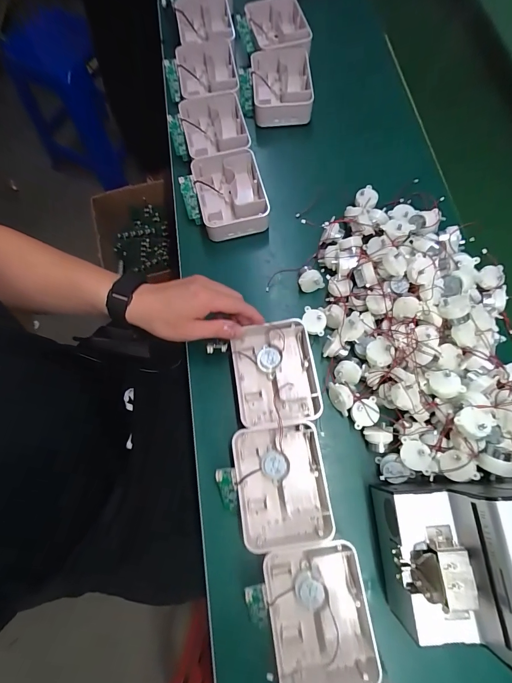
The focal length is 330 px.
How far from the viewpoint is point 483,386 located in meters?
0.382

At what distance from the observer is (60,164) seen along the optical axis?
131.3 centimetres

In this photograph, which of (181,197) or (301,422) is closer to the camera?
(301,422)

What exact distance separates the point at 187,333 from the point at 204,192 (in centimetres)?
26.8

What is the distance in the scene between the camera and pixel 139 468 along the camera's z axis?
1.668 ft

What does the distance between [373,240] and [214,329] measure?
275 mm

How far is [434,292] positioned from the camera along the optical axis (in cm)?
41.8

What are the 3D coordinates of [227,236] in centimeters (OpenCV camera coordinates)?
(-4.4, -16.0, 50.4)

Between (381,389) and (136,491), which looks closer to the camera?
(381,389)

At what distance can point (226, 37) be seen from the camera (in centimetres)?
60.4

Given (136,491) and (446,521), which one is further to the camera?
(136,491)

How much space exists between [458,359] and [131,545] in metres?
0.492

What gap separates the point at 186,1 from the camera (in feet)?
2.057

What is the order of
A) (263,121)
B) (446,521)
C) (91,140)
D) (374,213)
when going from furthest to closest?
(91,140) → (263,121) → (374,213) → (446,521)

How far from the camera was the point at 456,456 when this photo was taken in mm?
361

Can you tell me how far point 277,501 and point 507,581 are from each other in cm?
21.7

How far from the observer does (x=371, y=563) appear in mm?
383

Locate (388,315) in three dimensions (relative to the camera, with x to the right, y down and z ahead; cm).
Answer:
(17.4, -3.4, 43.8)

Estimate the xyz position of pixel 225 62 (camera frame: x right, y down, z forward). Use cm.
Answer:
(-5.6, -51.4, 61.3)

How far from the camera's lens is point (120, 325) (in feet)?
1.281

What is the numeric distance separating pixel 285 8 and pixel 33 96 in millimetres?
1035

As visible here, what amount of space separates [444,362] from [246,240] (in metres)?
0.328

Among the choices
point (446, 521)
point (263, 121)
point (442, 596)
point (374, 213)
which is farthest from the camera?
point (263, 121)
